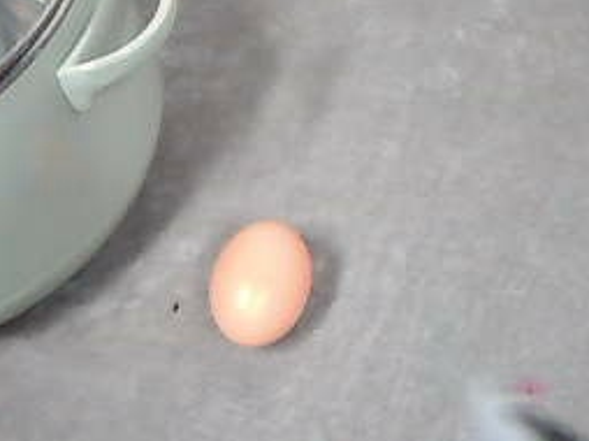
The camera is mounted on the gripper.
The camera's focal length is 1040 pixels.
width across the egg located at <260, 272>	4.2 centimetres
